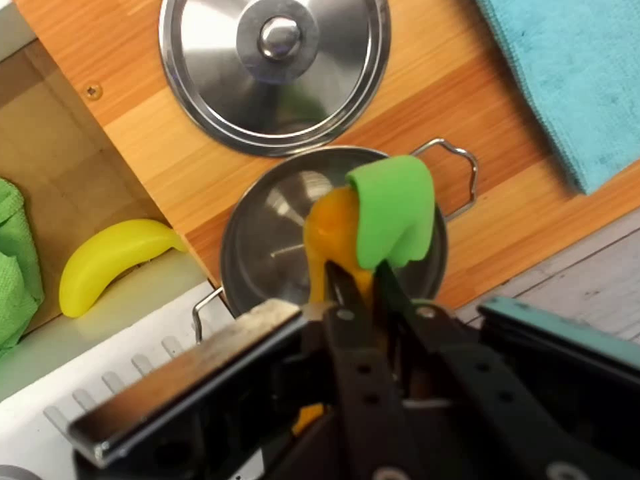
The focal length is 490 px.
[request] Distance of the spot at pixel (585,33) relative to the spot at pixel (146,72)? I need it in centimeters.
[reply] Roughly 18.7 cm in a straight line.
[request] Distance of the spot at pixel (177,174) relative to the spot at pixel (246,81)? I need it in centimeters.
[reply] Roughly 5.2 cm in a straight line.
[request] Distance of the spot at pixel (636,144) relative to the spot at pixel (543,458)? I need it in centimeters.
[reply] Roughly 20.7 cm in a straight line.
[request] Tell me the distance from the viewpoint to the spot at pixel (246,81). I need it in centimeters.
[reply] Estimated at 21.1 cm.
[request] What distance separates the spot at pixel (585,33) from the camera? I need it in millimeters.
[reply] 218 mm.
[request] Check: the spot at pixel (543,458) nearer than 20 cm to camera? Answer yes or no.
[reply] Yes.
